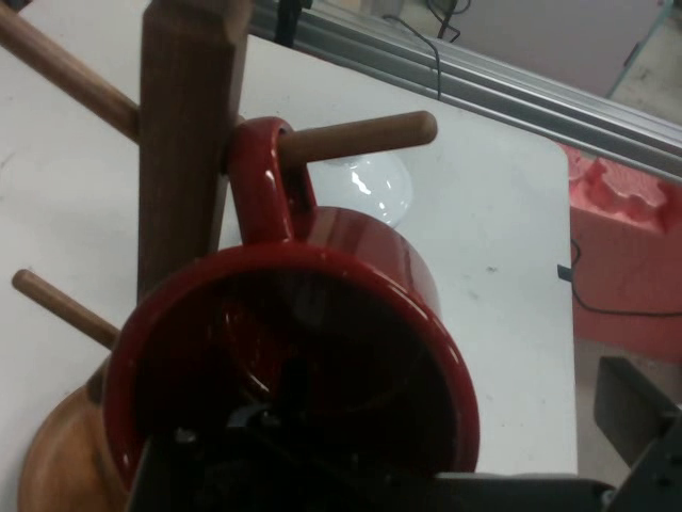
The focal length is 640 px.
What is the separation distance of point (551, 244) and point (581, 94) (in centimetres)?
43.4

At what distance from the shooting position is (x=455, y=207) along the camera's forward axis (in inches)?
24.98

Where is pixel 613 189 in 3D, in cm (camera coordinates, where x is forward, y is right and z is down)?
(111.8, 46.7, -11.3)

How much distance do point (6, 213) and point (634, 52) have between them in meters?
0.993

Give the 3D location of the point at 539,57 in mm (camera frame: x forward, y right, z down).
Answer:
(1106, 337, -338)

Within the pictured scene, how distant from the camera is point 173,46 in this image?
0.158m

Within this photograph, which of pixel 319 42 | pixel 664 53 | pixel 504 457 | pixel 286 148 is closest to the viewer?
pixel 286 148

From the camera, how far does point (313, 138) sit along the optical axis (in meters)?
0.176

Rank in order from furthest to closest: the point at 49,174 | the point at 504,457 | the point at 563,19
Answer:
the point at 563,19 > the point at 49,174 > the point at 504,457

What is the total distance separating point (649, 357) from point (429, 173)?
38.83 inches

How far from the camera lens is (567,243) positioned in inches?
25.13

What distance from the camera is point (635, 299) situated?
4.169ft

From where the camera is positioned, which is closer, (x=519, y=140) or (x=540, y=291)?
(x=540, y=291)

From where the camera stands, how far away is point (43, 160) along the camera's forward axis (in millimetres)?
543

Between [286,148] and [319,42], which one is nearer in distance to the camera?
[286,148]

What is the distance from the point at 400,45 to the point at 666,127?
427mm

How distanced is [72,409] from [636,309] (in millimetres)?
1169

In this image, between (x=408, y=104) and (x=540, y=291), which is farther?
(x=408, y=104)

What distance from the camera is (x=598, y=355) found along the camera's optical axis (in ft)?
4.528

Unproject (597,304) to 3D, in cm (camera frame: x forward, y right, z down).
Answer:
(129.9, 51.1, 9.9)

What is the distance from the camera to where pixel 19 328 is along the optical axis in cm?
44.0

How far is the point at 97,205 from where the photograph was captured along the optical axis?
526mm

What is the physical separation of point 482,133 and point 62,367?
1.649 ft
